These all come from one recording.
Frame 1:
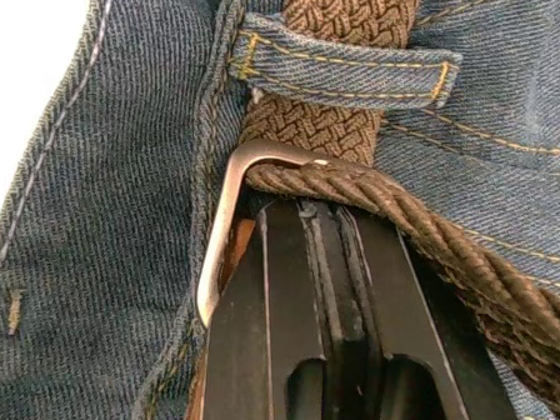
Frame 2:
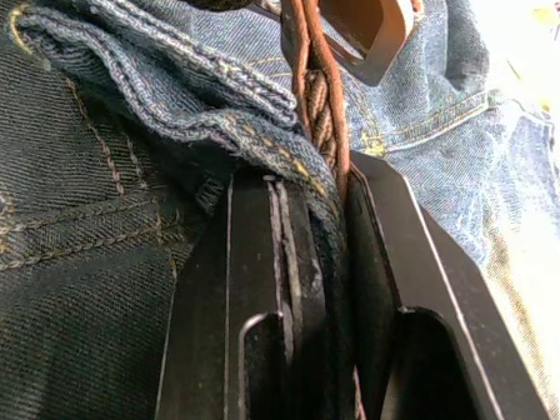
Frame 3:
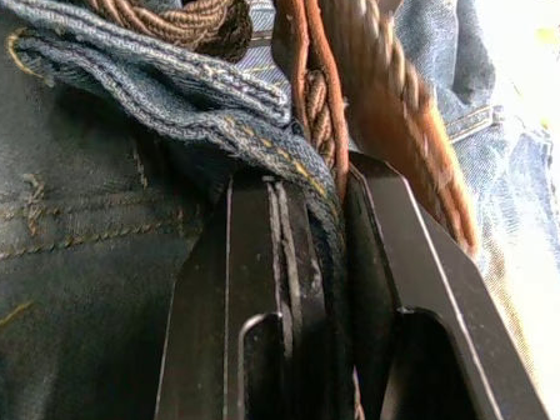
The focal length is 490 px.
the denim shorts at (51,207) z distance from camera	8.9 cm
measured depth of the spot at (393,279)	6.3 cm
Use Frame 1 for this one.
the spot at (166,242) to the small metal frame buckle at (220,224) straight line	1.7 cm
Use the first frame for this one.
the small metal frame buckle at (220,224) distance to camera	8.2 cm
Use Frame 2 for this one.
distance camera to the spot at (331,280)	7.3 cm
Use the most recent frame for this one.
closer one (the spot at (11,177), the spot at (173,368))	the spot at (173,368)
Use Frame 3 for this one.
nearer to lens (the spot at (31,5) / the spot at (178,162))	the spot at (31,5)
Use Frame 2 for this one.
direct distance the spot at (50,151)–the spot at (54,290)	2.7 cm
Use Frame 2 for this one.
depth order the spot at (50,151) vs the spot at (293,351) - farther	the spot at (50,151)
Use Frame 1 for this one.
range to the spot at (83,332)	8.9 cm
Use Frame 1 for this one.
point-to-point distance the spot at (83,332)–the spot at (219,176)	3.8 cm
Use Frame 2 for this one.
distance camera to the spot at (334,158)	8.3 cm
